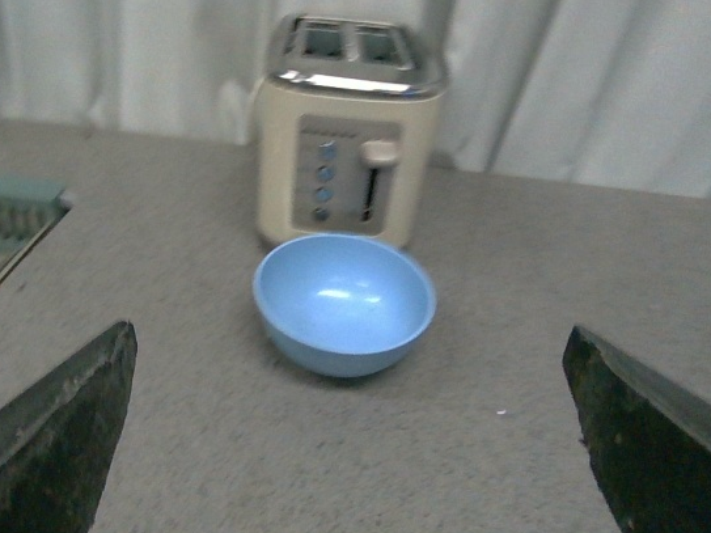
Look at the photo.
[request] how far ahead along the gripper direction is the toaster
A) 6 in B) 13 in C) 27 in D) 3 in
[reply] B
[request] How far should the end effector advance along its axis to be level with the blue bowl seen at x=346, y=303?
A) 11 in B) 20 in C) 7 in D) 34 in
[reply] A
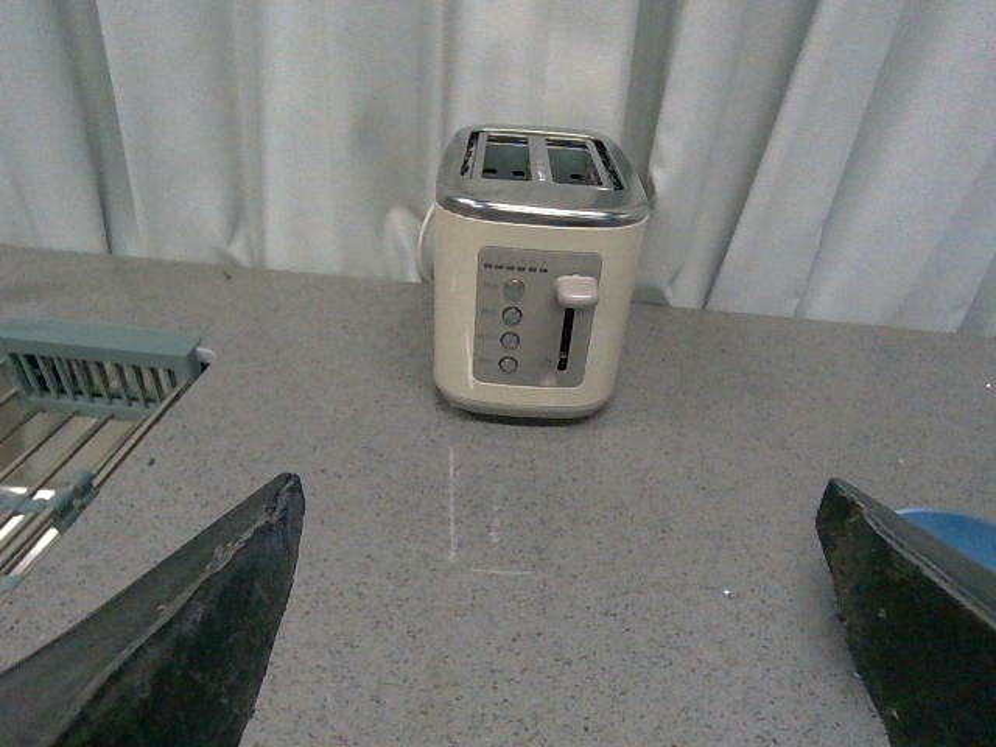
[request] how far ahead along the gripper direction is the blue bowl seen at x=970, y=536
A) 8 in B) 4 in
[reply] A
[request] How far should the end effector advance along its axis to be level with the toaster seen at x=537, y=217?
A) 13 in B) 77 in C) 24 in D) 43 in
[reply] A
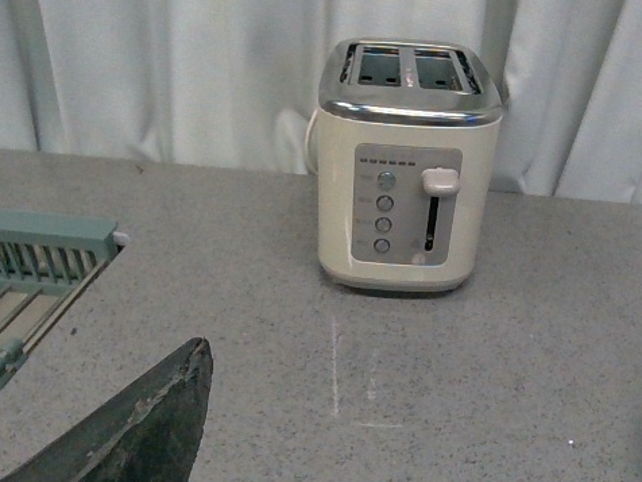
[request] how far ahead along the gripper direction is the toaster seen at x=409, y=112
A) 13 in B) 6 in
[reply] A
